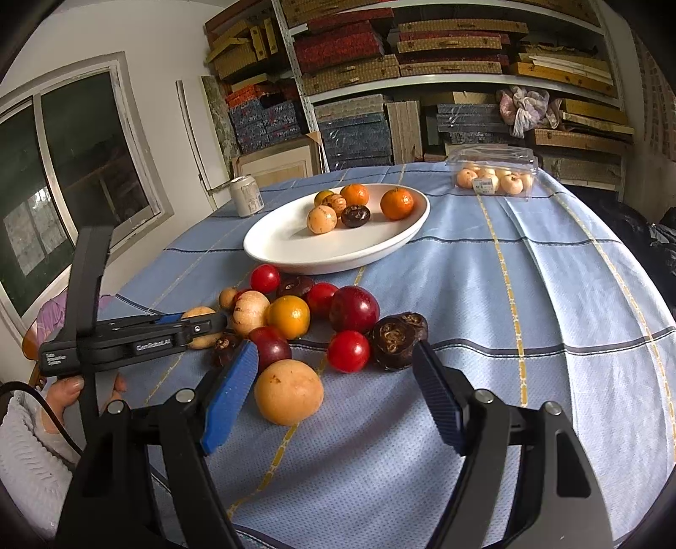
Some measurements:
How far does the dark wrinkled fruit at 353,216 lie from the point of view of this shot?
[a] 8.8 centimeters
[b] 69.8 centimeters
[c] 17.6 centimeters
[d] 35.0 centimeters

[d]

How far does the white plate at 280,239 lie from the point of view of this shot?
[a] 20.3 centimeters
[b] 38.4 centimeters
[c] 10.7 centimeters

[b]

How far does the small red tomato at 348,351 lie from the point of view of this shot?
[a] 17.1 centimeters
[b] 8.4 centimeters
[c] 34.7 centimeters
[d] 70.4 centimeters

[a]

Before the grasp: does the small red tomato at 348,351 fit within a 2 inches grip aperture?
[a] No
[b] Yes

[b]

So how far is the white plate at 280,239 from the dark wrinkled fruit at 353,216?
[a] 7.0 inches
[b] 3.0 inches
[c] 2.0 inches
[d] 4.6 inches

[d]

